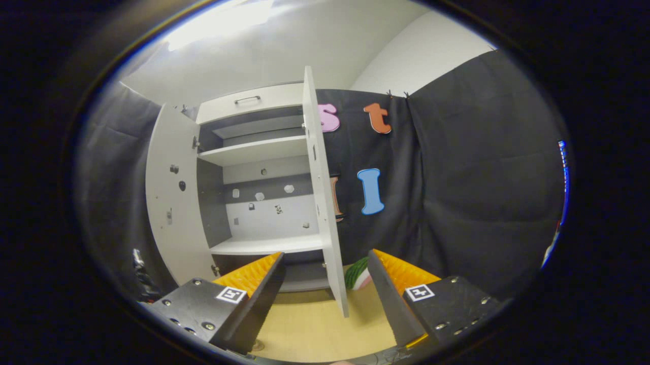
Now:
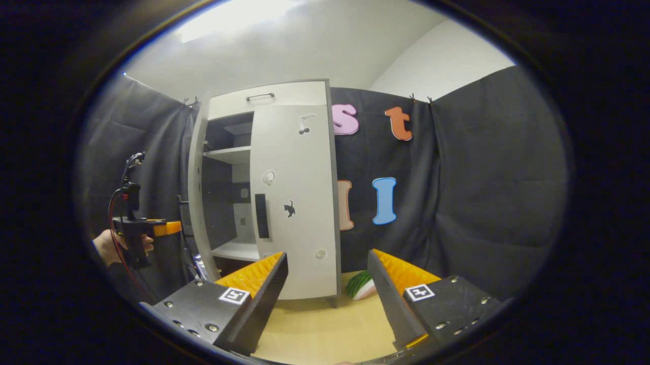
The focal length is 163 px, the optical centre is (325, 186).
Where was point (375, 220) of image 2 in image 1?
[363, 210]
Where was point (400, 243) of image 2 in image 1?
[392, 231]
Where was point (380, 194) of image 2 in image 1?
[365, 185]
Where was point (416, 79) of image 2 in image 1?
[392, 77]
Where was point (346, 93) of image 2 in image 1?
[326, 93]
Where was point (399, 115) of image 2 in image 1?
[377, 110]
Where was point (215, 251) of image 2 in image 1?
[213, 249]
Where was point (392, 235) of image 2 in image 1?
[383, 224]
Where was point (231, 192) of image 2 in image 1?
[223, 193]
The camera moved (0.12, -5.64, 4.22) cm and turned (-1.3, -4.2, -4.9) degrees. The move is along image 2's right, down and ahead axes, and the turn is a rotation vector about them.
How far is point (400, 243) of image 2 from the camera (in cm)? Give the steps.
In image 1: (392, 231)
Lens distortion: too large to triangulate
Depth by eye: about 92.2 cm
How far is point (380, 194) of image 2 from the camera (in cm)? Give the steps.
In image 1: (365, 185)
Lens distortion: small
Corrected for the turn = (365, 185) rotated by (1.3, 4.2, 4.9) degrees = (378, 185)
Shift in y = 185 - 194 = -9 px, too small to triangulate
Depth by eye: about 90.5 cm
